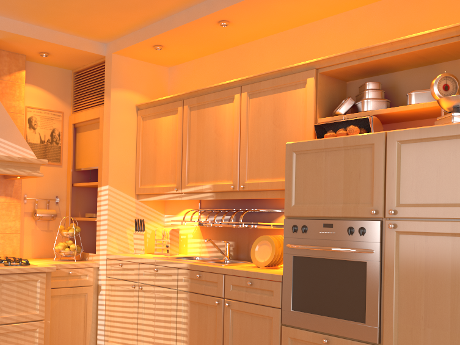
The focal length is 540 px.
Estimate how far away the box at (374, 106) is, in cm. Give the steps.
Edge pixels: (354, 106), (390, 102)
Physical size ≈ 21.1 cm
Size in the image = √((390 - 354)² + (106 - 102)²) = 36 px
Distance from the camera = focal length × physical size / size in the image = 540 × 21.1 / 36 = 316.5 cm
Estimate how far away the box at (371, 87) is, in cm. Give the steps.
Edge pixels: (358, 88), (381, 85)
Physical size ≈ 13.3 cm
Size in the image = √((381 - 358)² + (88 - 85)²) = 23 px
Distance from the camera = focal length × physical size / size in the image = 540 × 13.3 / 23 = 312.3 cm
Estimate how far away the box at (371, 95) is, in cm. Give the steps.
Edge pixels: (355, 97), (384, 93)
Physical size ≈ 17.2 cm
Size in the image = √((384 - 355)² + (97 - 93)²) = 29 px
Distance from the camera = focal length × physical size / size in the image = 540 × 17.2 / 29 = 320.3 cm
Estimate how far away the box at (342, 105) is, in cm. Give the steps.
Edge pixels: (350, 97), (333, 115)
Physical size ≈ 14.6 cm
Size in the image = √((350 - 333)² + (115 - 97)²) = 25 px
Distance from the camera = focal length × physical size / size in the image = 540 × 14.6 / 25 = 315.4 cm
